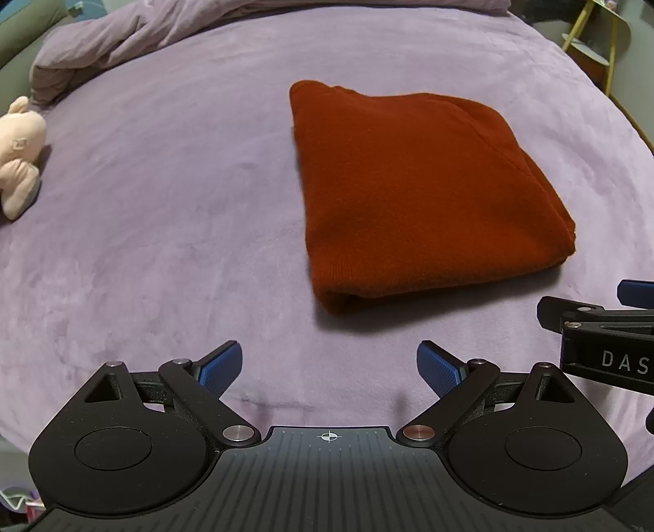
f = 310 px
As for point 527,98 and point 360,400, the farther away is point 527,98.
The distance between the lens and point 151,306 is 9.9 inches.
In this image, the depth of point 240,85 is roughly 16.2 inches.
